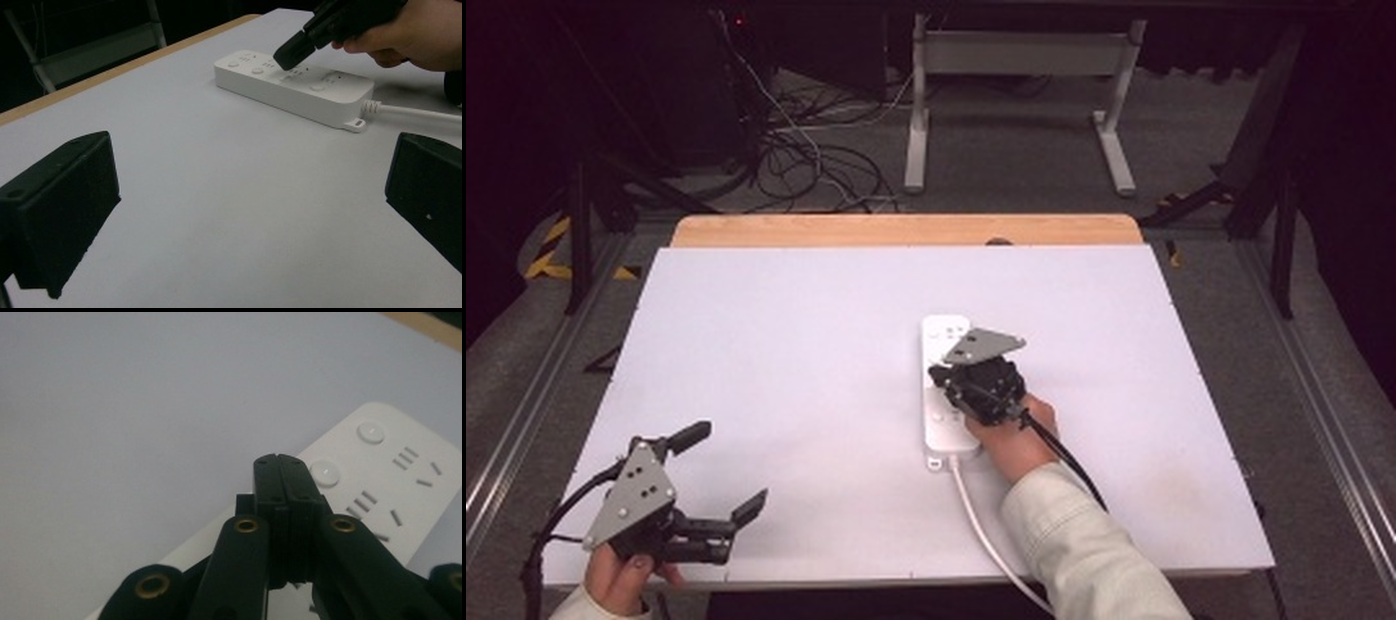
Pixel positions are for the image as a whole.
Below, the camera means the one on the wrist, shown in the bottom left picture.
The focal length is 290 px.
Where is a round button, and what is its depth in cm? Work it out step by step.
Pixel: (325, 473)
Opposite edges: (319, 460), (332, 487)
Apparent size = sqrt((332 - 319)^2 + (487 - 460)^2) = 30 px
Real size: about 1.5 cm
Distance = focal length * real size / apparent size = 290 * 1.5 / 30 = 14.5 cm
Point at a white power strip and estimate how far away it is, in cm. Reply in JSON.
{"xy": [394, 467], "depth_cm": 14.7}
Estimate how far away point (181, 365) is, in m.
0.23
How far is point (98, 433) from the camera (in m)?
0.18
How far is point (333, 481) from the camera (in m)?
0.14
